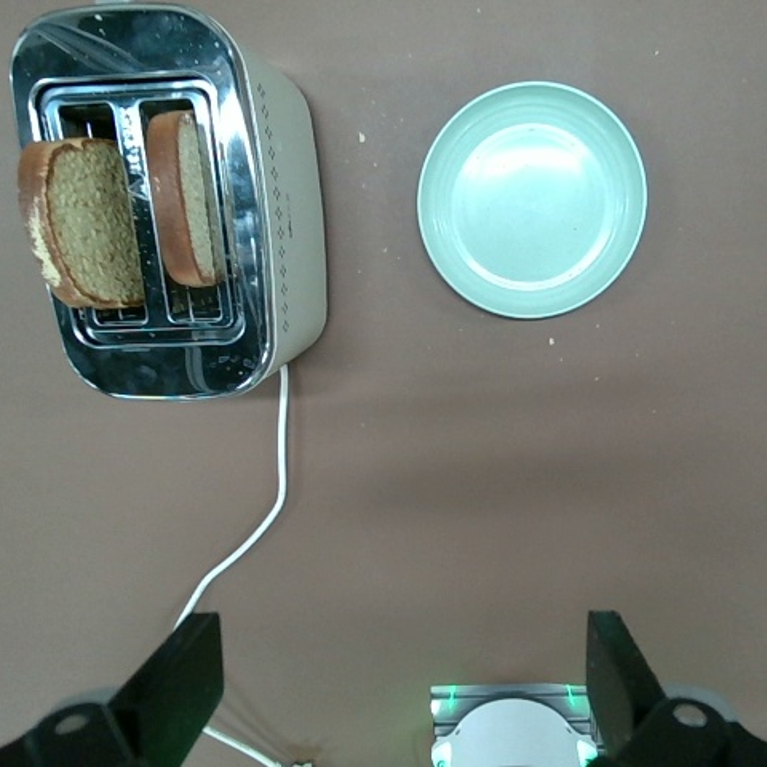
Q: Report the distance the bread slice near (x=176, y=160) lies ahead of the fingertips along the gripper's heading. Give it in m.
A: 0.199 m
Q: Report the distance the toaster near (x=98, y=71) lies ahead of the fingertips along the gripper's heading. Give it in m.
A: 0.232 m
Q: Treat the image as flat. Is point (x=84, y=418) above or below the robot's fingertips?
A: above
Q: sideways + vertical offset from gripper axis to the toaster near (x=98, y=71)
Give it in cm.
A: 20.3 cm left, 23.8 cm up
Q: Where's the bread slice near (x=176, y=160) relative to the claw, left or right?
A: left
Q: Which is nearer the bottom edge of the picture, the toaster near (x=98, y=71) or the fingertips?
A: the fingertips
